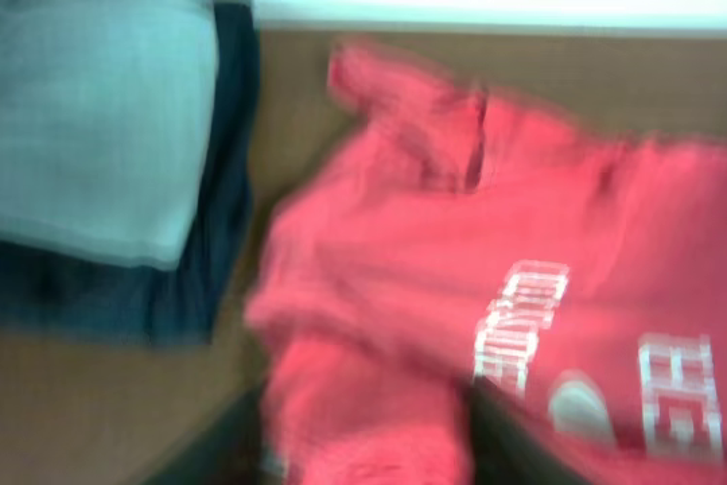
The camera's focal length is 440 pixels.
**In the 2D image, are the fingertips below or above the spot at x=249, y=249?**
below

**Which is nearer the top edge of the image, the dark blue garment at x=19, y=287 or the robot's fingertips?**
the dark blue garment at x=19, y=287

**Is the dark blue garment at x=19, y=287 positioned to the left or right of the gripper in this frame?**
left

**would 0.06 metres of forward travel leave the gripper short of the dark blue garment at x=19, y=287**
yes

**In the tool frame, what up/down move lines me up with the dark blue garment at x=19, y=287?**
down by 0.063 metres

